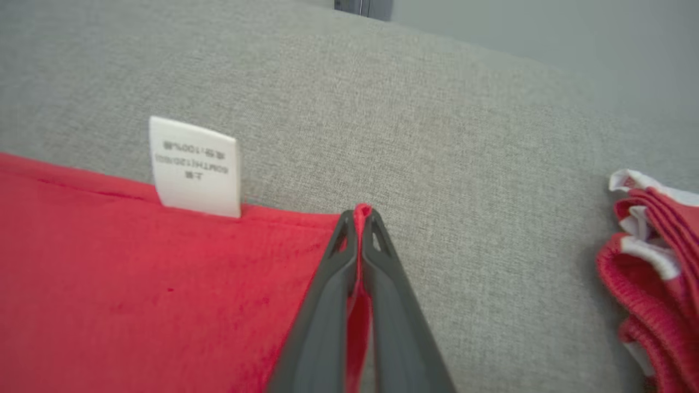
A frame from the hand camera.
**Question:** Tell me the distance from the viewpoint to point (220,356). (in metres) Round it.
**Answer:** Around 0.09 metres

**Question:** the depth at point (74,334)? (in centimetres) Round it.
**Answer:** Around 9 centimetres

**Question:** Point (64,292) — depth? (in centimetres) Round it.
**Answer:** Around 10 centimetres

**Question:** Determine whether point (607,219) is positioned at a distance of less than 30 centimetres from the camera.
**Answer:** Yes

